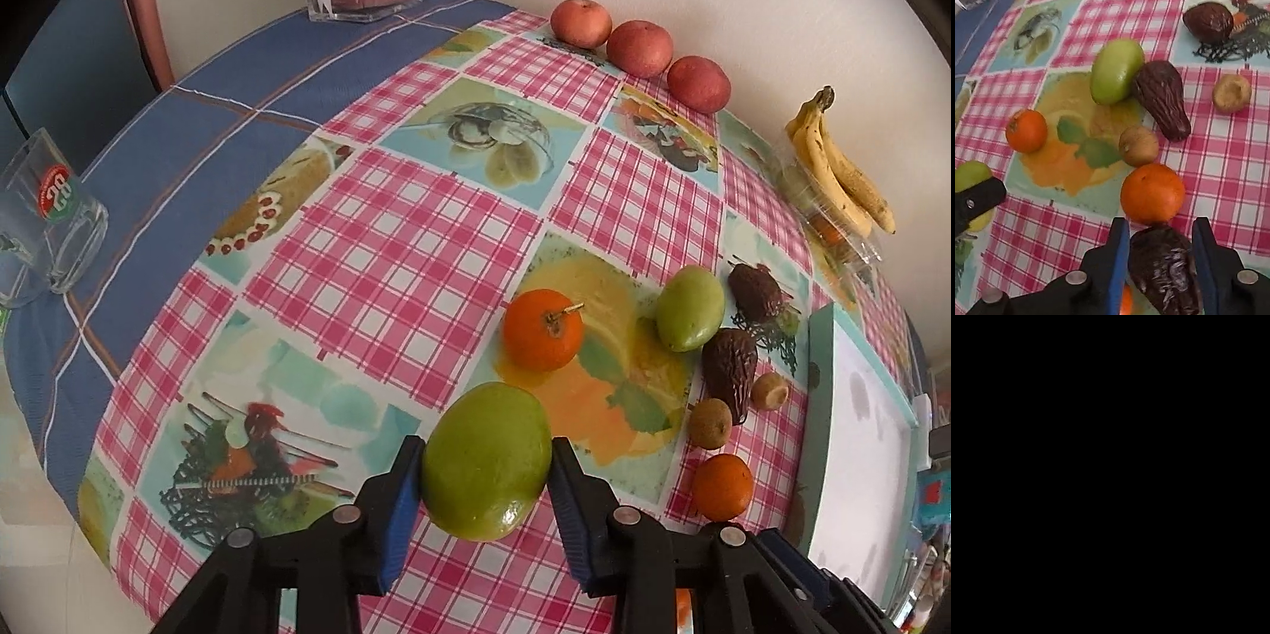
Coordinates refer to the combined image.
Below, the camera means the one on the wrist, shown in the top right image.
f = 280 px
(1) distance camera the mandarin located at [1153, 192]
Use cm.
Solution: 13.9 cm.
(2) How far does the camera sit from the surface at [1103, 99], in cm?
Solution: 18.8 cm.
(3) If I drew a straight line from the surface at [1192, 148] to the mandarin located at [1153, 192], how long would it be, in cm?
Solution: 4.7 cm.
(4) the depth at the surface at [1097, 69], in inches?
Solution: 7.3 in.
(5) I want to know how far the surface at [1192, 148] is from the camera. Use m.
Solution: 0.167 m.
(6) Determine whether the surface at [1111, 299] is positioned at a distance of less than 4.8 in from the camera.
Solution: Yes.
